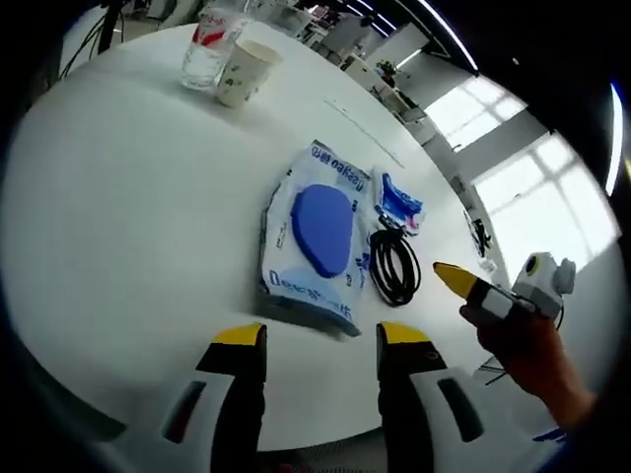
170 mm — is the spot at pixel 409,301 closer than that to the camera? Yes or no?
No.
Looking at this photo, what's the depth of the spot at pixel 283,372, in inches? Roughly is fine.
5
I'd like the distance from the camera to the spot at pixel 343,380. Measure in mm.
159
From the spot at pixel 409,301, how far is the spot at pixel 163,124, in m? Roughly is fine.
0.37
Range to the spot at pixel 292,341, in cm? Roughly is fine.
15
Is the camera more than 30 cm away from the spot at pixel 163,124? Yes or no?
No.
